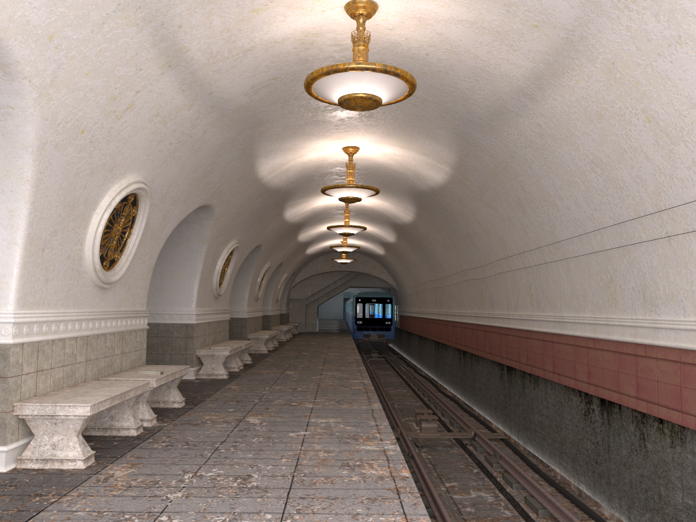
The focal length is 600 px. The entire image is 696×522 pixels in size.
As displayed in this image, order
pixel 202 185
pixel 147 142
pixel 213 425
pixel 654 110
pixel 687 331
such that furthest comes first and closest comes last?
1. pixel 202 185
2. pixel 213 425
3. pixel 147 142
4. pixel 687 331
5. pixel 654 110

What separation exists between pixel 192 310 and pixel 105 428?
4831mm

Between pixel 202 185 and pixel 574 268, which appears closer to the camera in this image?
pixel 574 268

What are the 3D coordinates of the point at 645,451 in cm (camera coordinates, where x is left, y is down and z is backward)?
(-302, 194, -613)

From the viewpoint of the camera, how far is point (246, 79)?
21.2 ft

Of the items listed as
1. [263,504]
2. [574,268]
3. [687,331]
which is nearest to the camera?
[263,504]

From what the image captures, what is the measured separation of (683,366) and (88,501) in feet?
16.0

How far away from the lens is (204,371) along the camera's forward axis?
10.7 m

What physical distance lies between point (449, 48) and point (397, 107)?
207 centimetres

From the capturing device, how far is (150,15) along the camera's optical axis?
4.52m

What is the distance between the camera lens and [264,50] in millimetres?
5975

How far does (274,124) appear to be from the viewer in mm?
8194

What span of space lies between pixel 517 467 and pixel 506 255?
144 inches

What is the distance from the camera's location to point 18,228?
4717 millimetres

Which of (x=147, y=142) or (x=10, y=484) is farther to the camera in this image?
(x=147, y=142)

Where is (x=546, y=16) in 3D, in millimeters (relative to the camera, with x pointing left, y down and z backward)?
(-1588, -1958, -4831)

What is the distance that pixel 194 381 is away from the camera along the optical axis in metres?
10.2

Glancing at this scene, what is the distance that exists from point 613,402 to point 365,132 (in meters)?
5.18

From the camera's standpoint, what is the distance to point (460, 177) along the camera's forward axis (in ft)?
32.2

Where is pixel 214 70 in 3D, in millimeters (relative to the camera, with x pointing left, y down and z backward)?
(1305, -1862, -5888)

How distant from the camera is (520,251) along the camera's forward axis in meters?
9.46

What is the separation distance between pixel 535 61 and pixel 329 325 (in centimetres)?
3896

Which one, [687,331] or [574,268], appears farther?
[574,268]
